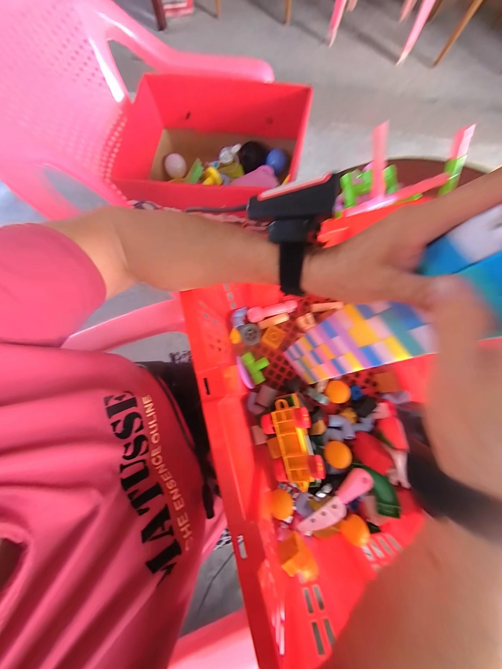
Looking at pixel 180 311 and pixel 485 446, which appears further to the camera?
pixel 180 311

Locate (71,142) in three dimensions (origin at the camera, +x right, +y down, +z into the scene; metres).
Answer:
(-0.352, -0.378, 0.417)

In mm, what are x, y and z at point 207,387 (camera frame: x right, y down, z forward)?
(-48, 58, 233)

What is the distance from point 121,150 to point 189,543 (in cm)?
75.6

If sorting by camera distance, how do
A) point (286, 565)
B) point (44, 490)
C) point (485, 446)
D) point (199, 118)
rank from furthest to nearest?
point (199, 118) → point (286, 565) → point (44, 490) → point (485, 446)

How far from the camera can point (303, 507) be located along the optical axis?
0.323 metres

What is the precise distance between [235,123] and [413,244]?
64.1 centimetres

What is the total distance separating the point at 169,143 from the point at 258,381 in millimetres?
707

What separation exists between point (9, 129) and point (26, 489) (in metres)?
0.548

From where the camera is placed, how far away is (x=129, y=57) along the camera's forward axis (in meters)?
0.475

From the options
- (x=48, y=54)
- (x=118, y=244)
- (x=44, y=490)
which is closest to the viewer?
(x=44, y=490)

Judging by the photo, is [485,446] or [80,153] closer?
[485,446]

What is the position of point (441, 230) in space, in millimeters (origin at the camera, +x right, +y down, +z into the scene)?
(113, -61, 126)

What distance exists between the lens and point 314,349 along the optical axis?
0.993 ft

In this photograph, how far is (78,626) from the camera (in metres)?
0.126

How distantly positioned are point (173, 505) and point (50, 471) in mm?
117

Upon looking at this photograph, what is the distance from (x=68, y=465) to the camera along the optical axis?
0.165 m

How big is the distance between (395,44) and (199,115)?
1.631 meters

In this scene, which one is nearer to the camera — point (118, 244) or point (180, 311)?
point (118, 244)

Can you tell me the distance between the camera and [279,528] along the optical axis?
0.328 meters

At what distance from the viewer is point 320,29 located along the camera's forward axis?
1.218 metres

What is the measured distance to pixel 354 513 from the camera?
1.070 ft

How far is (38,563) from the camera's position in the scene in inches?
5.20
